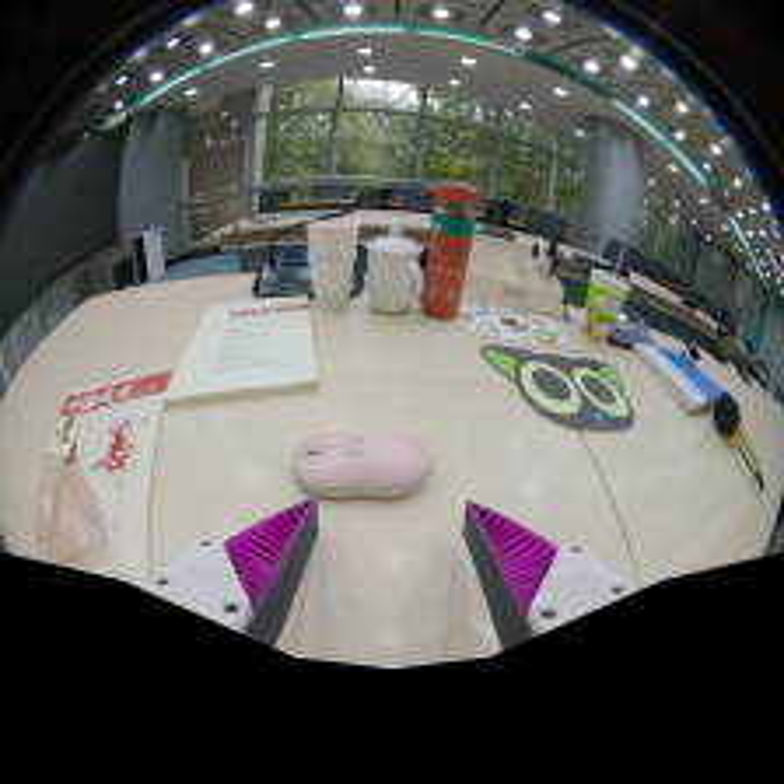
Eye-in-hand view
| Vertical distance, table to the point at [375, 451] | 3 cm |
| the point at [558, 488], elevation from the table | 0 cm |
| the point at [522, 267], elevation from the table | 8 cm |
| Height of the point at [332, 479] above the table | 2 cm |
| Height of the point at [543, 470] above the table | 0 cm |
